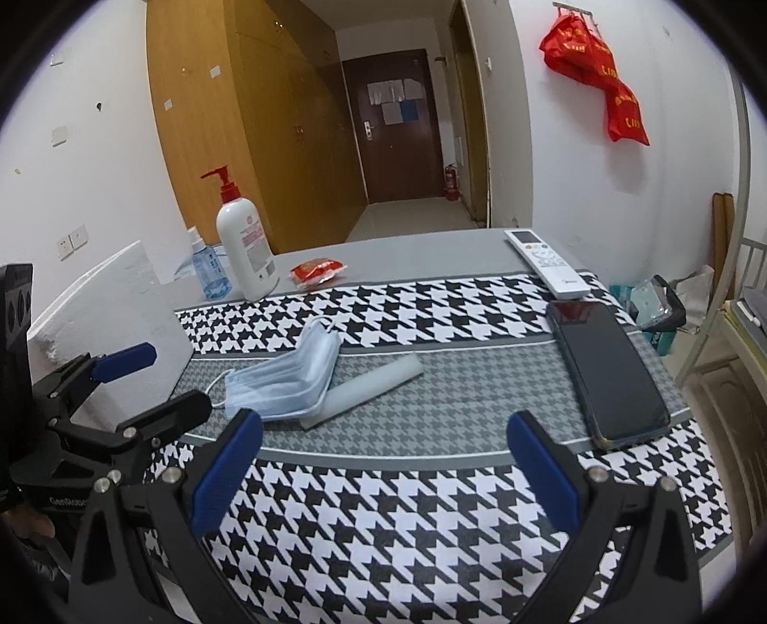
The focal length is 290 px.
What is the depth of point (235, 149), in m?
1.123
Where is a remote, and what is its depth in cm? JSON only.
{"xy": [547, 262], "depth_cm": 31.5}
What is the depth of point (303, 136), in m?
1.725
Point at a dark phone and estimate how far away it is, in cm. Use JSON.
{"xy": [607, 372], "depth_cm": 18.4}
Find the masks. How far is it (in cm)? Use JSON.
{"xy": [288, 379], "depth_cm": 19.9}
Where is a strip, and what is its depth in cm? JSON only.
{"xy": [369, 389], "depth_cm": 22.5}
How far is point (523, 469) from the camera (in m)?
0.089
